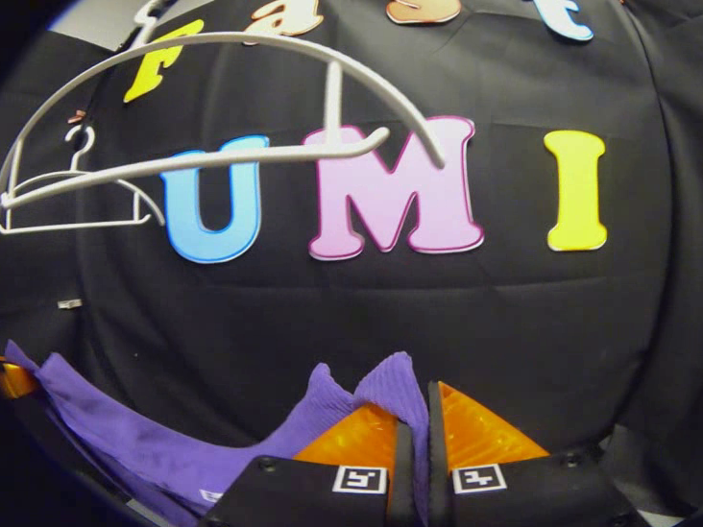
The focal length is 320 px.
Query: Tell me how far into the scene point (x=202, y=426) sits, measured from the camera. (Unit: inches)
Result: Approximately 29.7 inches.
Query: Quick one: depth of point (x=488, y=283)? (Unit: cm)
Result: The camera is 57.1 centimeters from point (x=488, y=283).
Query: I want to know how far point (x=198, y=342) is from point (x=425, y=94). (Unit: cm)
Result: It's about 85.1 centimeters.
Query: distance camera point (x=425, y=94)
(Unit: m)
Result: Roughly 0.545 meters from the viewpoint.
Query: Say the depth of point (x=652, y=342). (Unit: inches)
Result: Roughly 20.8 inches.
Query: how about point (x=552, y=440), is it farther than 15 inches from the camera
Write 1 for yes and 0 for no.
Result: 1
